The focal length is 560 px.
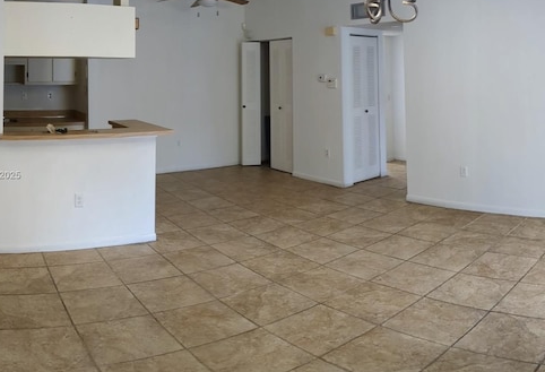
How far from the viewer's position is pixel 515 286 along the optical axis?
12.6ft

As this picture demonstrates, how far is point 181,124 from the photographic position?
8.32 metres

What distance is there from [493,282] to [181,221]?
2898 millimetres

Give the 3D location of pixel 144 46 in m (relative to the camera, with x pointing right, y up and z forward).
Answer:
(-1.83, 1.99, 7.83)

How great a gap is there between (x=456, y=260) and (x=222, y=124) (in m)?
5.09

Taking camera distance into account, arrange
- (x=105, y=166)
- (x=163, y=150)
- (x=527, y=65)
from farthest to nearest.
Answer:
1. (x=163, y=150)
2. (x=527, y=65)
3. (x=105, y=166)

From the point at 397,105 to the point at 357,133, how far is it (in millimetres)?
2526

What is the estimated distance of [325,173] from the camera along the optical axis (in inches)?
299

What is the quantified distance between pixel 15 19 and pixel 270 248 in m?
2.71

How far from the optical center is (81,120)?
7.32m

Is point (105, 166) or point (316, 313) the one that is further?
point (105, 166)

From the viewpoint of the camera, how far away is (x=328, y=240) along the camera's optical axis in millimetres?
4917

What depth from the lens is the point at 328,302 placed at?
3.50 m

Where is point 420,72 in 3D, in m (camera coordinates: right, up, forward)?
(1.64, 1.26, 6.30)

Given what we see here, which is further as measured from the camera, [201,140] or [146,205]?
[201,140]

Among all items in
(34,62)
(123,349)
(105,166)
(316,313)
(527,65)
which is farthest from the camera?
(34,62)

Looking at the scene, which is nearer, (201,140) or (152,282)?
(152,282)

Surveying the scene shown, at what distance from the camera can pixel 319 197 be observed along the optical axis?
6.76m

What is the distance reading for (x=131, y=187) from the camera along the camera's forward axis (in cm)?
466

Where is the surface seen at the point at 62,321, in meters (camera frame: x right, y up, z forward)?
(-1.18, -0.77, 3.10)

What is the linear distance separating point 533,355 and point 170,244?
2.84 m

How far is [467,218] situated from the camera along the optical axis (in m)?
5.77

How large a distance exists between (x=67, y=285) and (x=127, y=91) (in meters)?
4.59
